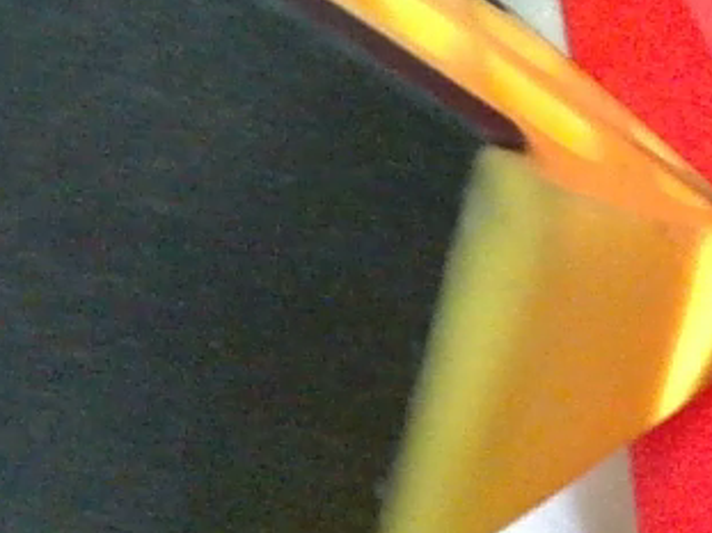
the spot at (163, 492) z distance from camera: 0.06 m.
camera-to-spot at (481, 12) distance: 0.08 m.
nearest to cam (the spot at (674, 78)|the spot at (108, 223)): The spot at (108, 223).
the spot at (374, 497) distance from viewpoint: 0.06 m.
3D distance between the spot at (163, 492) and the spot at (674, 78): 0.06 m.
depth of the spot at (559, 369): 0.06 m.
